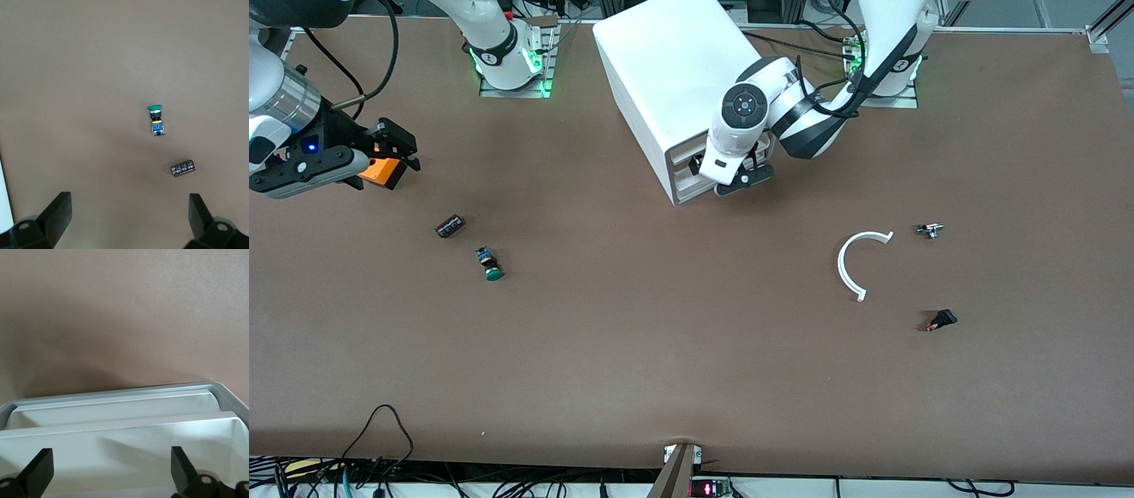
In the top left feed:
Relative to the gripper, where exactly is the green-capped push button located at column 155, row 118: left/right, above/below, ahead/behind in cm?
Answer:
4.1 cm right / 3.7 cm up / 35.7 cm forward
Which way is the dark ribbed cylinder located at column 182, row 169 from the fingertips, left or right, and how far in cm?
Answer:
11.3 cm right
